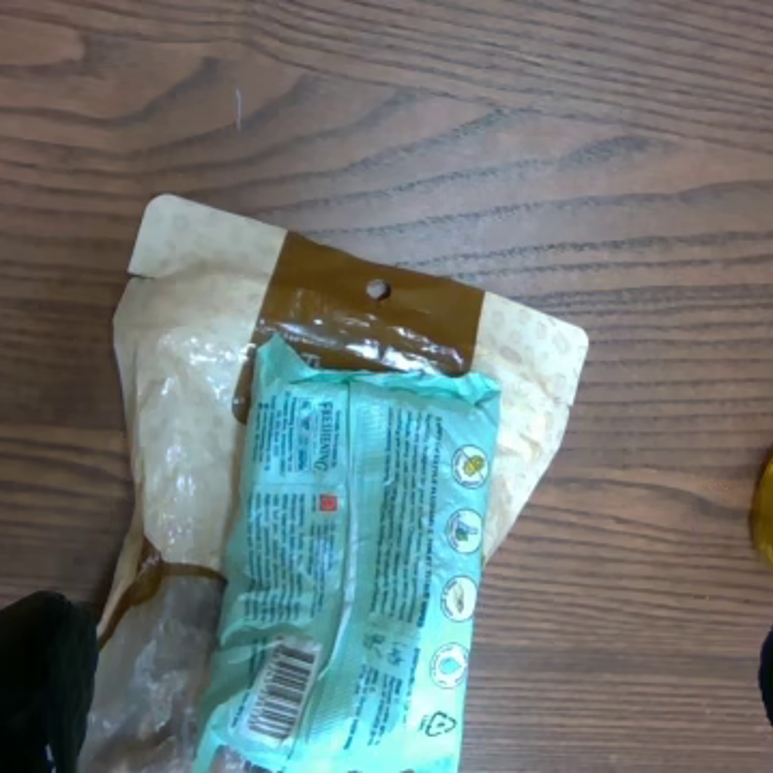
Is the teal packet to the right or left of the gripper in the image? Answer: left
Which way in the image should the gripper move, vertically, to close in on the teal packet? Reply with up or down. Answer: down
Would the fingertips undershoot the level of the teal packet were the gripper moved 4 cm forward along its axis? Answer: yes
